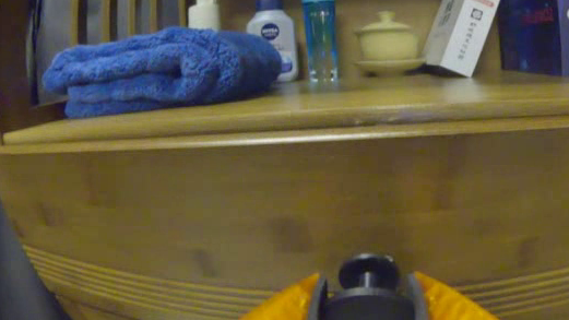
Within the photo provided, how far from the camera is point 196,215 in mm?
167

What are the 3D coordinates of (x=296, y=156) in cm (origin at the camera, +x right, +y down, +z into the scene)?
(0.5, -0.2, 14.8)

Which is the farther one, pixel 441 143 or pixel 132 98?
pixel 132 98

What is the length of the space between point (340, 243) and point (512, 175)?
0.084m

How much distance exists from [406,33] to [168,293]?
364mm

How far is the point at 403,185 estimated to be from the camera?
5.58 inches

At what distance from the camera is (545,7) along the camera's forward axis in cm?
26.1

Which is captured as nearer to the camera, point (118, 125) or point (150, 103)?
point (118, 125)

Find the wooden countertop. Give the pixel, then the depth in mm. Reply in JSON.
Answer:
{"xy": [427, 103], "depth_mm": 146}

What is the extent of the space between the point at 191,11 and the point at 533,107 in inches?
17.67

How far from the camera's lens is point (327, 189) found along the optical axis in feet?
0.490

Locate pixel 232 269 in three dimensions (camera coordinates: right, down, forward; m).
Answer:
(-0.029, 0.062, 0.173)

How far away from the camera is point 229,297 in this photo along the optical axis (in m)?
0.179

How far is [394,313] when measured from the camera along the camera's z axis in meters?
0.118

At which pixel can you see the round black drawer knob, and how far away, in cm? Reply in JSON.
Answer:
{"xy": [370, 304], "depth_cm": 12.0}

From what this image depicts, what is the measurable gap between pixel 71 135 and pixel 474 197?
0.227 m

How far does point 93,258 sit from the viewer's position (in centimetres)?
19.9

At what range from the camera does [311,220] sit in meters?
0.155

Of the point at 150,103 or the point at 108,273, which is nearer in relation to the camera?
the point at 108,273
